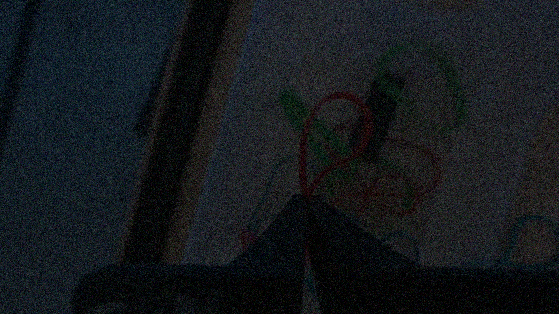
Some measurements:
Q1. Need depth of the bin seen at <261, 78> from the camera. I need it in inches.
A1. 8.1

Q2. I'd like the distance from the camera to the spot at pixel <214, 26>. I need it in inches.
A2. 8.1

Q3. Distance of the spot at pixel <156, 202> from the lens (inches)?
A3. 8.2

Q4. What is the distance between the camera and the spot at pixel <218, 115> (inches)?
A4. 8.3

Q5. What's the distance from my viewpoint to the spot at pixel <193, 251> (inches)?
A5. 8.2

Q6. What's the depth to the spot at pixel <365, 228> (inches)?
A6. 7.5

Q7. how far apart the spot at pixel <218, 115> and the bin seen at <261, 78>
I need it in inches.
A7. 1.6

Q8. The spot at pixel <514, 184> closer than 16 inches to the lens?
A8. yes

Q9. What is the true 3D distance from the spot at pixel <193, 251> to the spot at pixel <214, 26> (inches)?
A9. 6.6

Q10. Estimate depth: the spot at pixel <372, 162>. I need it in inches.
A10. 7.5

